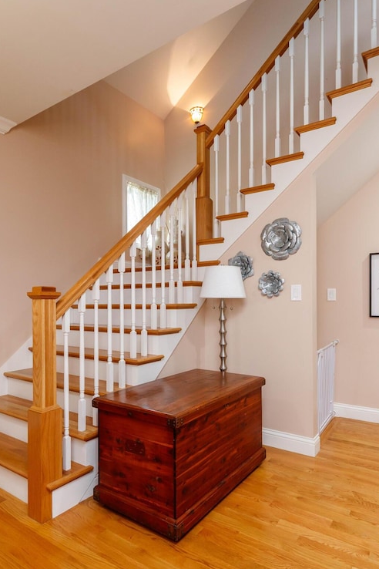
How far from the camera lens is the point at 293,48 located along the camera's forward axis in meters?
2.75

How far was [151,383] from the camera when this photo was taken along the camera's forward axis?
2.32m

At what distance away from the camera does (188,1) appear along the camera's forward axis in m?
1.78

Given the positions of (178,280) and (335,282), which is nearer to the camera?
(178,280)

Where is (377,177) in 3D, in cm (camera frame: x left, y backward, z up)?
(-169, -331, 96)

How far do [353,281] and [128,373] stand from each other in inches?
90.6

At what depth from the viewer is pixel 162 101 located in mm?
4731

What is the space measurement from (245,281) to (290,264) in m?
0.38

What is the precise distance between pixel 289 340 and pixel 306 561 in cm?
134

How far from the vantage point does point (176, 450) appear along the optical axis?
1697 mm

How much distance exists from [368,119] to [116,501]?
2809 mm

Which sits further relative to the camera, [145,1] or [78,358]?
[78,358]

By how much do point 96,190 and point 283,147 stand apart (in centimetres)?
199

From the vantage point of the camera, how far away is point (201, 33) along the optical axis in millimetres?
4301

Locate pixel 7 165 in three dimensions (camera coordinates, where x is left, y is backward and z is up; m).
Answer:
(1.51, -2.95, 0.99)

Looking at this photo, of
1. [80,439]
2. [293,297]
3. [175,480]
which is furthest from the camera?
[293,297]

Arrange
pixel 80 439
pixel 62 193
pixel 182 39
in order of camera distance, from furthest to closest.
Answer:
pixel 182 39 → pixel 62 193 → pixel 80 439

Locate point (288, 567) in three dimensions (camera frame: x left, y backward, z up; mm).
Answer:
(-408, -1528, -1169)

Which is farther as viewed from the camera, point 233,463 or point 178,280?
point 178,280

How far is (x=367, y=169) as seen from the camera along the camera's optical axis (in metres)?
3.14

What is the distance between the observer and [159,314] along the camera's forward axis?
111 inches

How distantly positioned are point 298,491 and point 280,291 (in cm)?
127

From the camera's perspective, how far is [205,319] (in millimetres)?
3020
